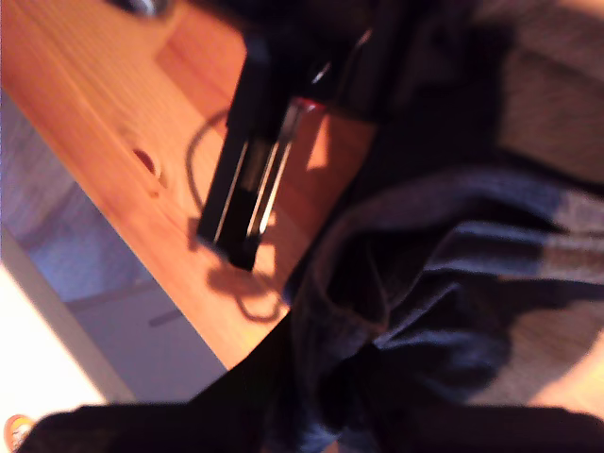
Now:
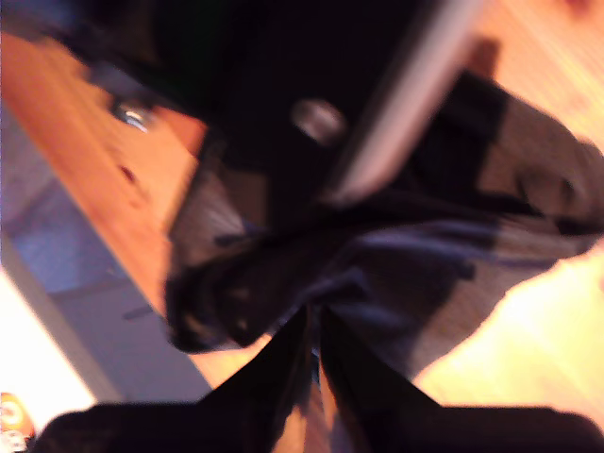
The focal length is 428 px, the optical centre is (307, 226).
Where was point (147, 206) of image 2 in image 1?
[166, 193]
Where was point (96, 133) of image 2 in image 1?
[106, 114]
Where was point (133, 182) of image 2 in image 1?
[151, 168]
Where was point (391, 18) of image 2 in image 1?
moved
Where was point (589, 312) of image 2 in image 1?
out of view
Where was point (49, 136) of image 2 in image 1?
[54, 122]
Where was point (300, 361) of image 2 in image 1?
on the gripper
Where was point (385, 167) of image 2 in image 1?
moved
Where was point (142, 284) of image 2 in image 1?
[164, 285]
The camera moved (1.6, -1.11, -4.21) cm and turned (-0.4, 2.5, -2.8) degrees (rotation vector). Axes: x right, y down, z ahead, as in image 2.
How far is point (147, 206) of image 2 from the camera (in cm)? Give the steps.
Same point in image 1: (166, 193)
Lens distortion: small
With the camera's turn undone = (166, 193) rotated by (0.4, -2.5, 2.8) degrees = (147, 182)
Disparity in y = 182 - 206 = -24 px
Pixels from centre = 182 - 226 = -44 px
Depth = (focal length * move down - pixels from centre * move ahead) / disparity = (428 * (-1.11) - (-44) * (-4.21)) / (-24) = (-475.08 - 185.24) / (-24) = -660.32 / (-24) = 27.5 cm
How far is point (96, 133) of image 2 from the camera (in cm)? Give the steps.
Same point in image 1: (106, 114)
Lens distortion: small
With the camera's turn undone = (106, 114) rotated by (0.4, -2.5, 2.8) degrees = (88, 98)
Disparity in y = 98 - 133 = -35 px
Pixels from centre = 98 - 226 = -128 px
Depth = (focal length * move down - pixels from centre * move ahead) / disparity = (428 * (-1.11) - (-128) * (-4.21)) / (-35) = (-475.08 - 538.88) / (-35) = -1013.96 / (-35) = 29.0 cm
